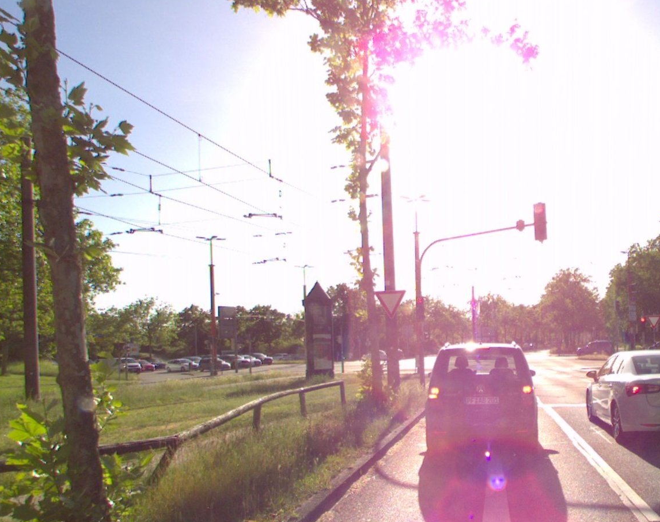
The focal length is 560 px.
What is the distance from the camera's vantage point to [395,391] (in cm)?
1329

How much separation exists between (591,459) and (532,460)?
812mm

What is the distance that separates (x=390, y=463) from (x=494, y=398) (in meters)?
1.75

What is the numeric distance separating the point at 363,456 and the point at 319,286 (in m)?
24.9

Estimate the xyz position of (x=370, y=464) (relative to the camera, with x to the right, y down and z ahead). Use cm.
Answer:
(51, 258, 709)

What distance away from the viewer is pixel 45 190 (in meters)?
4.28

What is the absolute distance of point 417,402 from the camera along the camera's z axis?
13.3m

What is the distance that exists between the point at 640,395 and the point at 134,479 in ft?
21.6

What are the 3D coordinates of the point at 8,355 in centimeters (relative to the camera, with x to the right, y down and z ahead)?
(-3028, 969, 6401)

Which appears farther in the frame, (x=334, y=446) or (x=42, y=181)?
(x=334, y=446)

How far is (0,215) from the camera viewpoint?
1154 inches

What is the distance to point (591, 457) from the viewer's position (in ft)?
21.8

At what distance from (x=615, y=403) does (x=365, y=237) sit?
22.1 feet

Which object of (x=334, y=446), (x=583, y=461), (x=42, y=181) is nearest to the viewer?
(x=42, y=181)

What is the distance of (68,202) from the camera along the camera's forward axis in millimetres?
4301

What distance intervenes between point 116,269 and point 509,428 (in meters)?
31.3

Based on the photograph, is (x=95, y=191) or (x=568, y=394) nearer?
(x=95, y=191)

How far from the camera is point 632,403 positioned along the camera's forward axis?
23.8 ft

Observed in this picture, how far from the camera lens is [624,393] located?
24.9 feet

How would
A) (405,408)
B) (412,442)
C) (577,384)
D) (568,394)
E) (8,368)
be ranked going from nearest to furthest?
(412,442), (405,408), (568,394), (577,384), (8,368)

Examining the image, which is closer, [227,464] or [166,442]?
[227,464]

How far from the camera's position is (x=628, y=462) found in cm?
621

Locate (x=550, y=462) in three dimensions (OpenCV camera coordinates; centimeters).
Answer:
(287, 259, 668)
